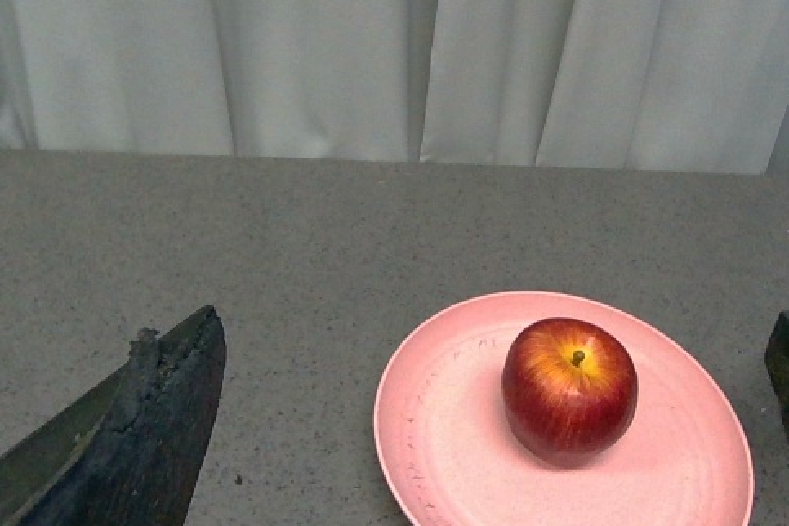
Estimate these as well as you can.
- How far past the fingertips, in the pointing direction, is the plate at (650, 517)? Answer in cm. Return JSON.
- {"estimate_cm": 15.4}
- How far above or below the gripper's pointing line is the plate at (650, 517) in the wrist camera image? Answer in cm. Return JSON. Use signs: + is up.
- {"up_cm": -26.8}
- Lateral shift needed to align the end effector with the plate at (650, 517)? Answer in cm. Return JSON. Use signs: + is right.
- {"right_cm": 11.6}
